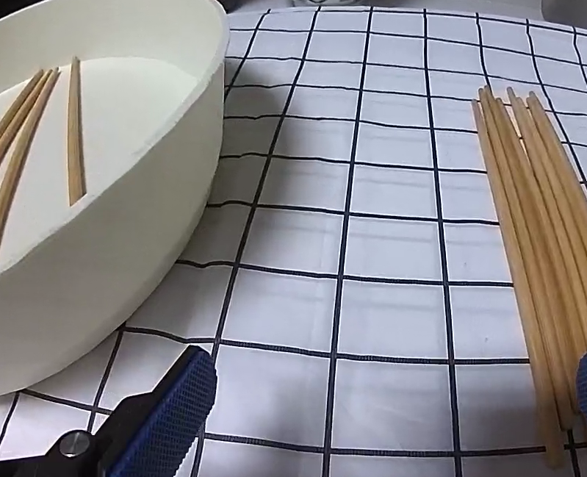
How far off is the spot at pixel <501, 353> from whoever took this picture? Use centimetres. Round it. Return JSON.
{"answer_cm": 17}
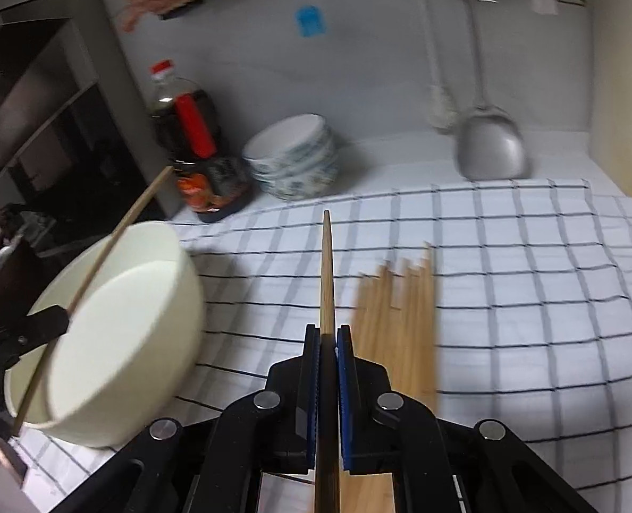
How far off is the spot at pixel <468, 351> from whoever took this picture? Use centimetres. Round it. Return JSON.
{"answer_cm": 22}
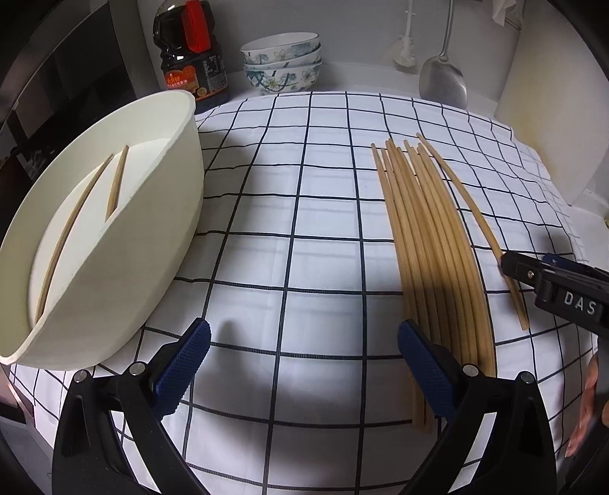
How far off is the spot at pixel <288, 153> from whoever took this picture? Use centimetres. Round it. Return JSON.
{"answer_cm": 21}
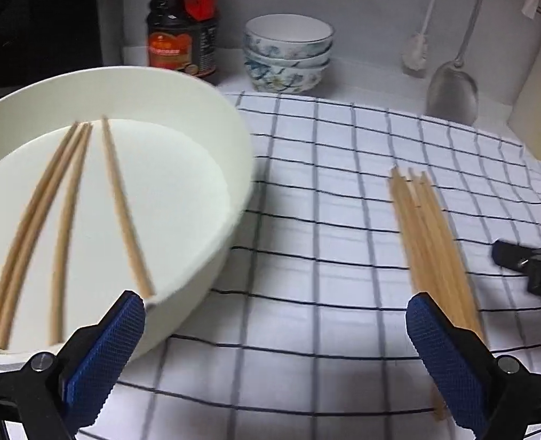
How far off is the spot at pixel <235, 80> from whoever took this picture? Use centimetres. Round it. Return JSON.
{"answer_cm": 45}
